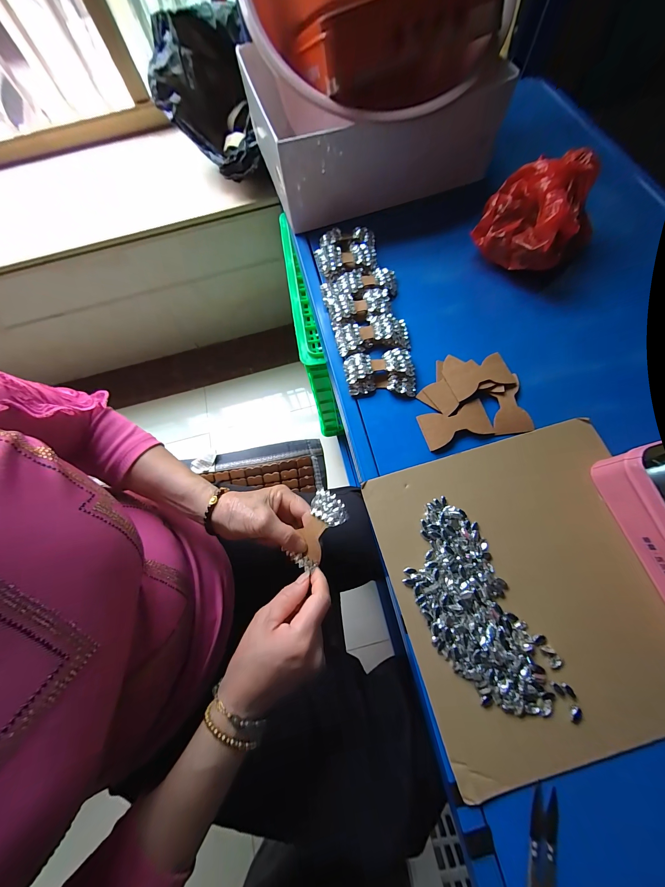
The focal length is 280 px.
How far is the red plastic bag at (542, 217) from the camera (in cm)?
40.0
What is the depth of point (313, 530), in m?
0.303
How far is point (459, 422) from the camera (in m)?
0.348
